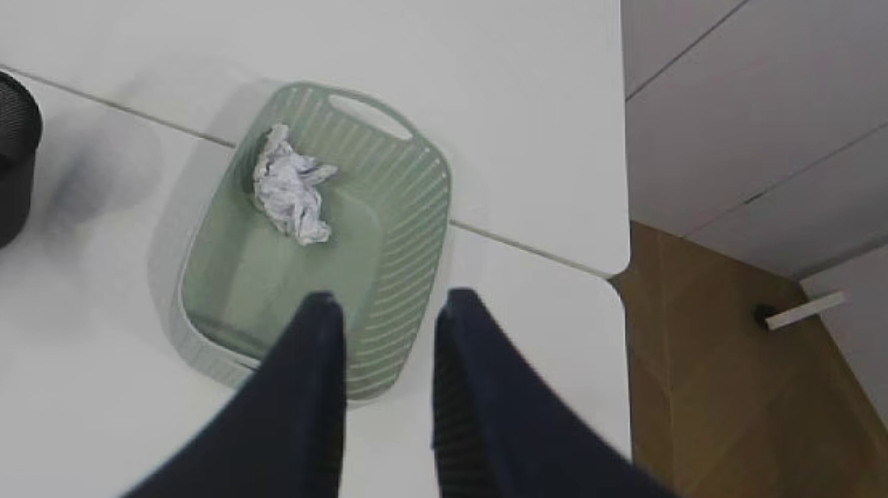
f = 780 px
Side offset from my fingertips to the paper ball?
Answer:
left: 2.4 inches
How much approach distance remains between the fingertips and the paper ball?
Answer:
15.7 inches
